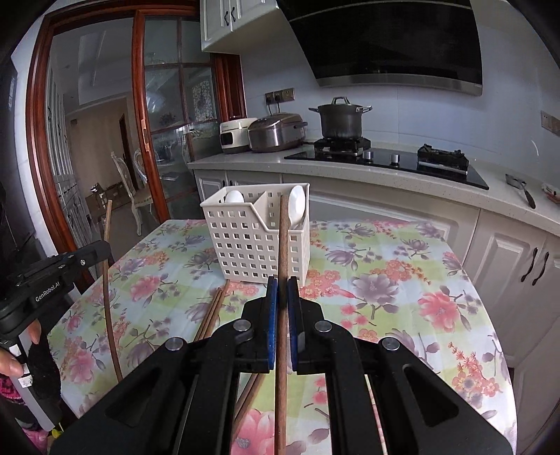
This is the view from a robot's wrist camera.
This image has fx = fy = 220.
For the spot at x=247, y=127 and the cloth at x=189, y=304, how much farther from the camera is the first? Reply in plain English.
Around 92.1 centimeters, I think.
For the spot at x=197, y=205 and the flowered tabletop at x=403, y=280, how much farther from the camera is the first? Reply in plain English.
Around 130.3 centimeters, I think.
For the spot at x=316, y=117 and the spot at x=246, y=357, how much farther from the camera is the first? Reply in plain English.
Around 114.6 centimeters, I think.
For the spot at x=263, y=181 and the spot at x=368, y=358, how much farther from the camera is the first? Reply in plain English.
Around 87.9 centimeters, I think.
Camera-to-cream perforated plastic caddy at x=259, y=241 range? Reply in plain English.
Maybe 30.5 centimeters.
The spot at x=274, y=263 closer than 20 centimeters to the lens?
no
